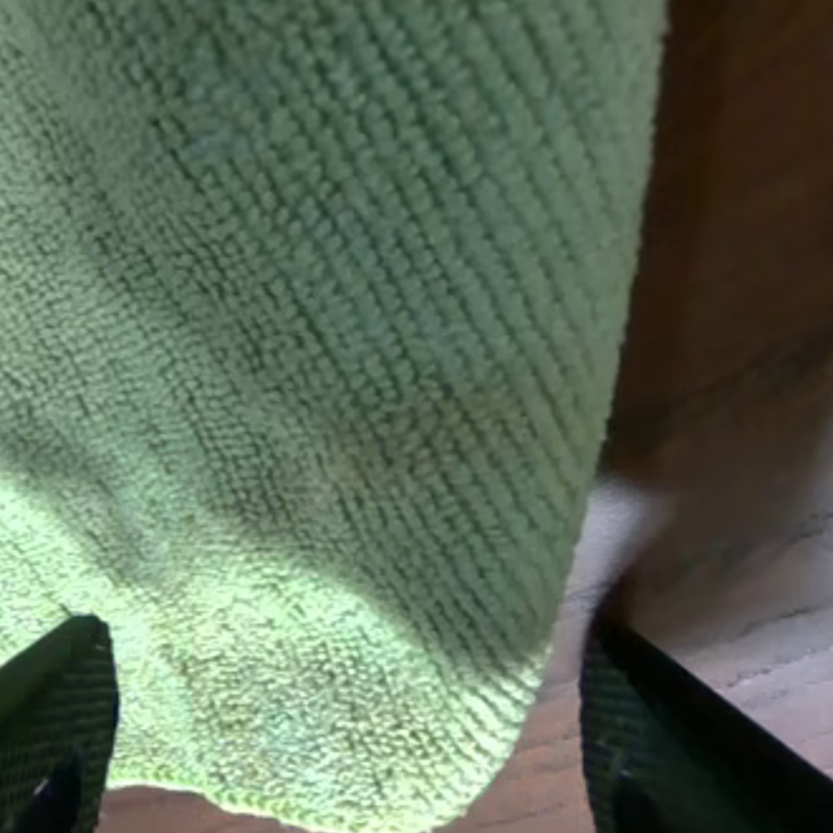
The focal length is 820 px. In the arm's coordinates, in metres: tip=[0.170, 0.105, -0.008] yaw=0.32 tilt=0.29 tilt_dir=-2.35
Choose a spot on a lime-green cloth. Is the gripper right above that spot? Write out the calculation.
Lime-green cloth: at (92, 243)
Spot straight below the gripper: (347, 673)
Offset right in the image: about -0.027 m
Offset up in the image: about 0.049 m
Image right, in the arm's axes = (cos(yaw), sin(yaw)) = (cos(0.32), sin(0.32)) = (0.949, 0.315)
Image up, in the arm's axes = (-sin(yaw), cos(yaw)) = (-0.315, 0.949)
Move = offset right * image right + offset up * image up = -0.027 * (0.949, 0.315) + 0.049 * (-0.315, 0.949) = (-0.041, 0.038) m
Goal = tip + move = (0.170, 0.105) + (-0.041, 0.038) = (0.129, 0.143) m
Distance to move = sqrt((-0.041)^2 + 0.038^2) = 0.056 m
Lined up (within 0.02 m)? 0.056 >= 0.02, so no
